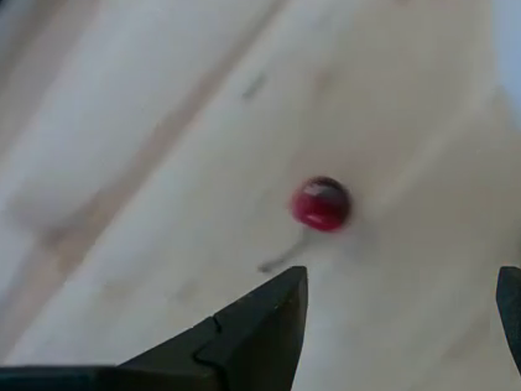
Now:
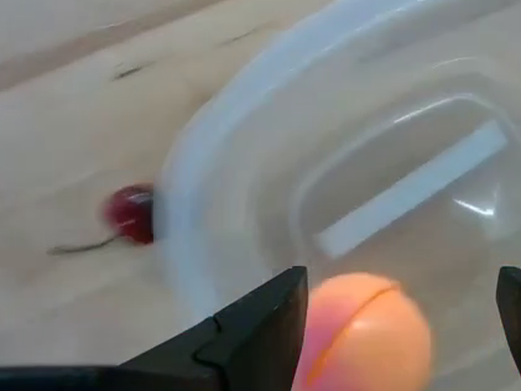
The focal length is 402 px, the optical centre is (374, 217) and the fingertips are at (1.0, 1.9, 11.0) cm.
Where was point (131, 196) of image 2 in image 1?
[307, 190]
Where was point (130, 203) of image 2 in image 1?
[308, 197]
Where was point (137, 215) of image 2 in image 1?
[315, 209]
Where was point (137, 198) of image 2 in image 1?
[312, 191]
